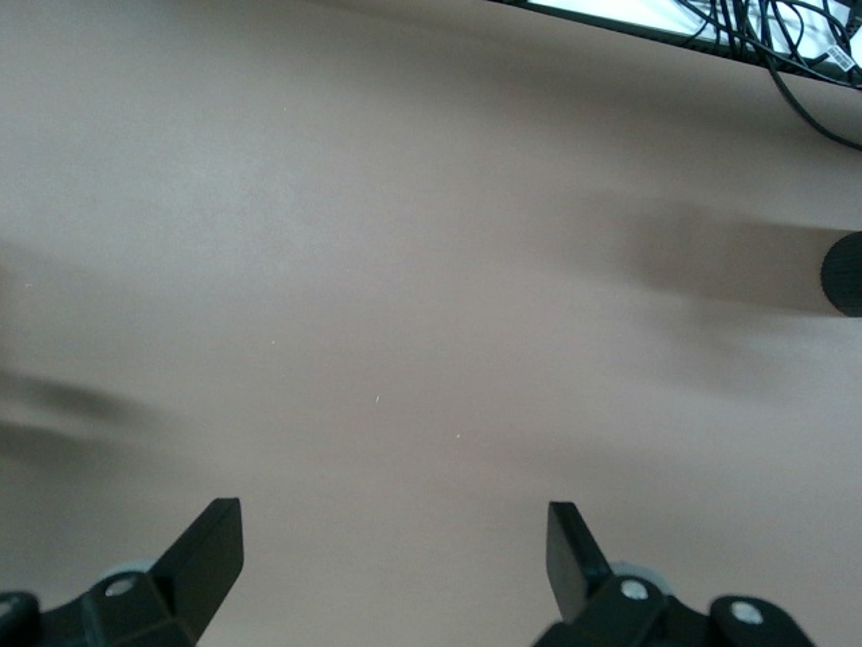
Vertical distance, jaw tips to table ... 41 cm
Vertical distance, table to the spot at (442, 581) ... 0 cm
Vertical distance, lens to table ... 57 cm
